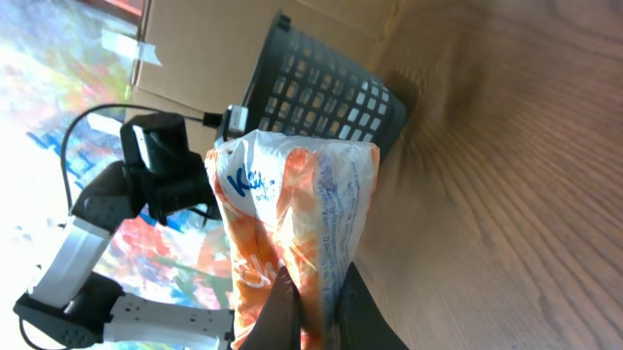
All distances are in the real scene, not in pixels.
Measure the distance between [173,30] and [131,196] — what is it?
2.055 ft

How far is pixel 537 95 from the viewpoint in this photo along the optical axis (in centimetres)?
31.7

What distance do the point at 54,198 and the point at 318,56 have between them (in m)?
1.070

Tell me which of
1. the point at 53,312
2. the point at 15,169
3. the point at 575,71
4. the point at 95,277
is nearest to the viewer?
the point at 575,71

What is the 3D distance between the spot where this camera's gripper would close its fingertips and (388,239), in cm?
42.1

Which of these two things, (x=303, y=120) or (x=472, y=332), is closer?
(x=472, y=332)

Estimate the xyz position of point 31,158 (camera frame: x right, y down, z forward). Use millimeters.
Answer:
(-892, -48, 1006)

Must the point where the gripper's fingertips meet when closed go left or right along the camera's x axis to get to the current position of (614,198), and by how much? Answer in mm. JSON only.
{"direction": "right", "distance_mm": 221}

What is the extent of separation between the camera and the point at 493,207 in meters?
0.323

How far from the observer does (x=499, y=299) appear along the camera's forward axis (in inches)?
11.13

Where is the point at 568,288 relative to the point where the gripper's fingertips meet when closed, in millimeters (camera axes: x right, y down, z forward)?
(195, 51, 140)

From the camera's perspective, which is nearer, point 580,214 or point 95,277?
point 580,214

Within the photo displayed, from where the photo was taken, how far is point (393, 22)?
32.14 inches

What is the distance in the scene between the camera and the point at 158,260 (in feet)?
4.095

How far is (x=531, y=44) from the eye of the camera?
0.346 metres

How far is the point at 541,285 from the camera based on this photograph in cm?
25.3

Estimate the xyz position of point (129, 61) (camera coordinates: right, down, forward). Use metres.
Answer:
(-0.499, -0.313, 0.874)

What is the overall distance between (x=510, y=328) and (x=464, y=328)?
5.0cm

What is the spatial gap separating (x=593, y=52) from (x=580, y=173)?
11.5 centimetres

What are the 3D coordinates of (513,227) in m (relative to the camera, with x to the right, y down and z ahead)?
(0.192, 0.050, 0.294)

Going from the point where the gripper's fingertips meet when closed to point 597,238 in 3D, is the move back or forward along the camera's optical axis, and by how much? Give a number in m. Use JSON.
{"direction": "forward", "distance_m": 0.133}

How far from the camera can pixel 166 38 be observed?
0.850m

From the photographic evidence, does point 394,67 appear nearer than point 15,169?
Yes

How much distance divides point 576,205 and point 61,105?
1.186m

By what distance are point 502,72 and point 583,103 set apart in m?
0.121

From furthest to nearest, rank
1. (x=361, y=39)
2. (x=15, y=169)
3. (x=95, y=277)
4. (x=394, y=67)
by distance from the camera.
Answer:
(x=15, y=169), (x=361, y=39), (x=394, y=67), (x=95, y=277)

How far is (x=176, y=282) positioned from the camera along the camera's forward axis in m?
1.306
